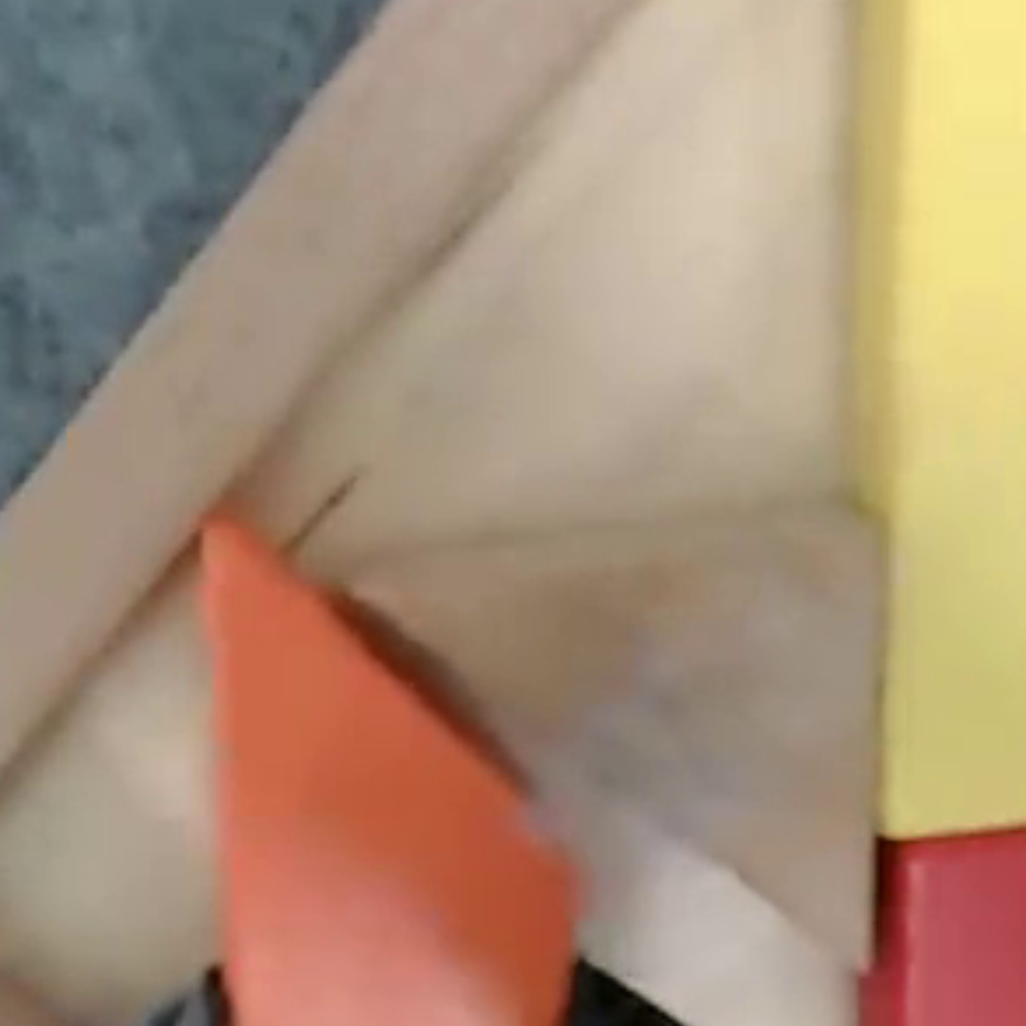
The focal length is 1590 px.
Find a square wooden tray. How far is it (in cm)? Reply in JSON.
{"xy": [57, 491], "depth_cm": 9.5}
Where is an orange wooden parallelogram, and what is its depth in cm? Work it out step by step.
Pixel: (362, 877)
Endpoints: (227, 948), (573, 925)
Size in the image = √((573 − 227)² + (948 − 925)²) = 347 px
Actual size ≈ 2.4 cm
Depth = focal length × actual size ÷ size in the image = 1590 × 2.4 ÷ 347 = 11.0 cm
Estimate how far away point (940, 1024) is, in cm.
11.8
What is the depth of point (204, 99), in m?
0.090
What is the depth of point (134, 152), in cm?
9.1
